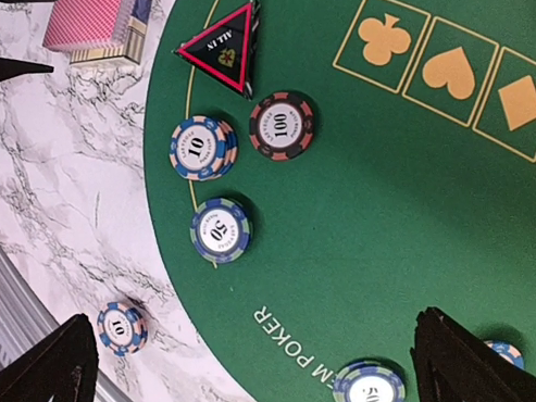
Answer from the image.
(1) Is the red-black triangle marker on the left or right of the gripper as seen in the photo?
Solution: left
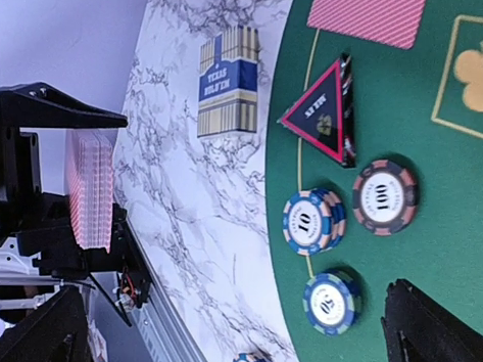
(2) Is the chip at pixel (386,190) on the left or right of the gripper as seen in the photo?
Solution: right
